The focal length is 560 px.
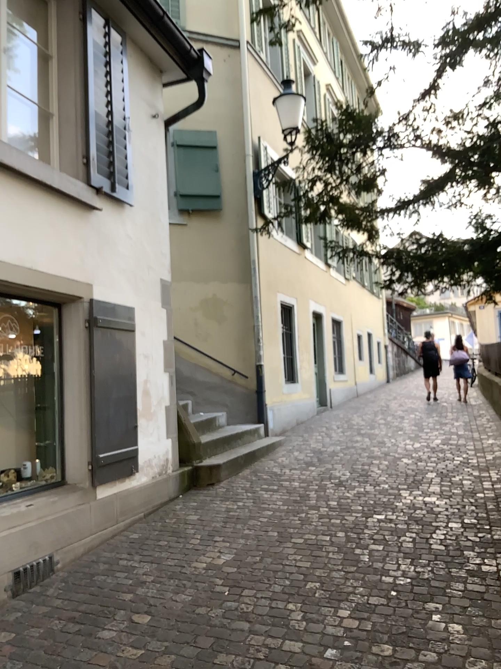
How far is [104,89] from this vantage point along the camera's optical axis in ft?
15.6

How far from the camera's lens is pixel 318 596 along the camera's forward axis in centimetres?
331

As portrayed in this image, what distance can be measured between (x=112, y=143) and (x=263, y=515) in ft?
11.1

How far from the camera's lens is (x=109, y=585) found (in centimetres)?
352

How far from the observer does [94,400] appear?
437 centimetres

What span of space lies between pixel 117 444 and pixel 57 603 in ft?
4.66

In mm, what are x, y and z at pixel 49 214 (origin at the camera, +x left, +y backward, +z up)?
(1459, -4062, 853)

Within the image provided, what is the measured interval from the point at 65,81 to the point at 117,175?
81 cm

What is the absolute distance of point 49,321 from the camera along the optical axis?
13.9ft

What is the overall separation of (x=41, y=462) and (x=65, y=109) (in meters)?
2.79

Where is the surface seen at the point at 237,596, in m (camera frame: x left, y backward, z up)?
(0.08, -3.34, -1.56)

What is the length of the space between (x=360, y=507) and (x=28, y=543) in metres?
2.72

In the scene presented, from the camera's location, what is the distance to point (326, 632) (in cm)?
290

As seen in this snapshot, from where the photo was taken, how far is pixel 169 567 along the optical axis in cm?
378

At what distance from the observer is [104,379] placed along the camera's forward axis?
4.47 m

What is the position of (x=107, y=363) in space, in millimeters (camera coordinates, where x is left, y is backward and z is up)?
(1160, -4512, -246)

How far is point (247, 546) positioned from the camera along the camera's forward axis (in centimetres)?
410
